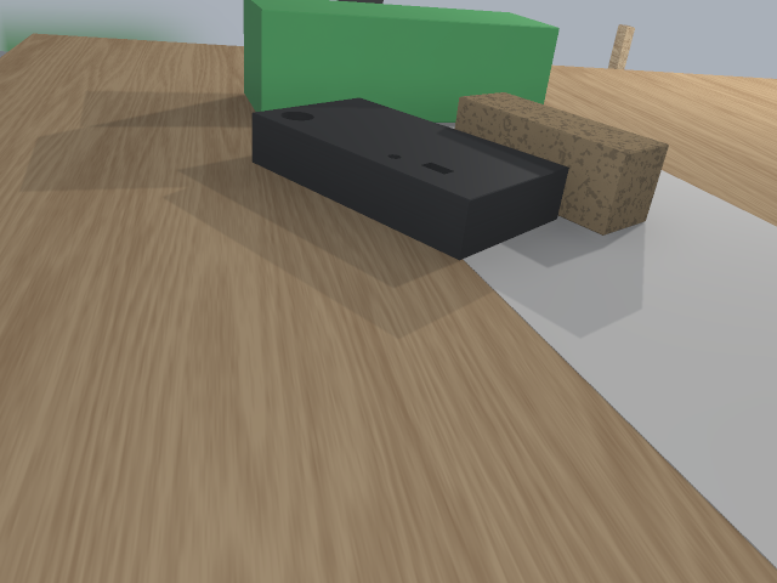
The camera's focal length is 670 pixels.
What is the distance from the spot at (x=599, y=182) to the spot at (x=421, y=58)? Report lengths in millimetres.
209mm
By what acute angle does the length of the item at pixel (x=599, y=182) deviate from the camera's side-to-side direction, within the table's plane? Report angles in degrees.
51°
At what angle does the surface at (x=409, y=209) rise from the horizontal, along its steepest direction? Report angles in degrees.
90°
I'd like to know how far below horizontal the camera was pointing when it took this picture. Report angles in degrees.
29°
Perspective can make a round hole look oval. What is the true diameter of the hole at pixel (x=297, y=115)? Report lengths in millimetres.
20mm
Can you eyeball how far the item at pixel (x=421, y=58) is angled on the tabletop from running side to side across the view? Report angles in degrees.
19°
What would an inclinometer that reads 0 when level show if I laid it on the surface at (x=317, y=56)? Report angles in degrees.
90°
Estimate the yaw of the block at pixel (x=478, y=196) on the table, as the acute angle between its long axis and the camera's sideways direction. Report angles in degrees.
44°
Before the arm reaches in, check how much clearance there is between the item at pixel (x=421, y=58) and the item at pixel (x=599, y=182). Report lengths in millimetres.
90mm
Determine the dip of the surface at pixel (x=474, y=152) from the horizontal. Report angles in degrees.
0°
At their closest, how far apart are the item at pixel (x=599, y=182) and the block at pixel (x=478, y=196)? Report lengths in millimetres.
4mm
